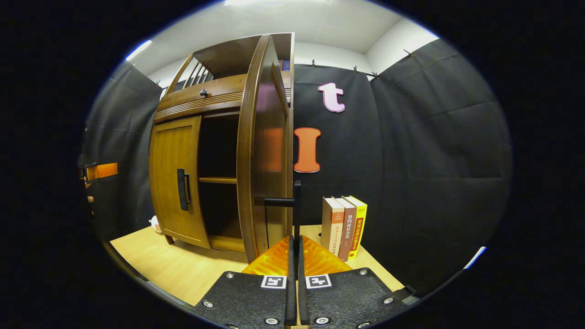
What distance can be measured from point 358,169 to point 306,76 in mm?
958

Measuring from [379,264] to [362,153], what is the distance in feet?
2.758

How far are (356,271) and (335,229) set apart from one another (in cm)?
47.3

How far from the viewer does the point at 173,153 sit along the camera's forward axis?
40.0cm

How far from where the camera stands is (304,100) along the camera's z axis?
98.6cm

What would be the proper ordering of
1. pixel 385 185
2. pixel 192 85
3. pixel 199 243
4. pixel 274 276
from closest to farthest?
pixel 274 276 < pixel 199 243 < pixel 192 85 < pixel 385 185

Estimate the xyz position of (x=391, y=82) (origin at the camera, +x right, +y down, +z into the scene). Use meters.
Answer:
(0.812, -0.799, 0.801)

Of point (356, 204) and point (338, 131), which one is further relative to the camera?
point (338, 131)

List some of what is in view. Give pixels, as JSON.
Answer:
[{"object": "light wooden table", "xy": [183, 269]}]

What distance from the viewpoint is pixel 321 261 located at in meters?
0.083

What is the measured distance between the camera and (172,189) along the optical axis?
406 millimetres

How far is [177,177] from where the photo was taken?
14.17 inches

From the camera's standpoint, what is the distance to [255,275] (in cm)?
6.3

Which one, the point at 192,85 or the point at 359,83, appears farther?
the point at 359,83

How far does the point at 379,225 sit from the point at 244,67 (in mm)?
1700

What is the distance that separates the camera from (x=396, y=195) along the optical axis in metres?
0.823

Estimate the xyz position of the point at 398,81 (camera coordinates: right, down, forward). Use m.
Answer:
(0.823, -0.768, 0.718)

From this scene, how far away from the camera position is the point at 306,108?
98.7cm
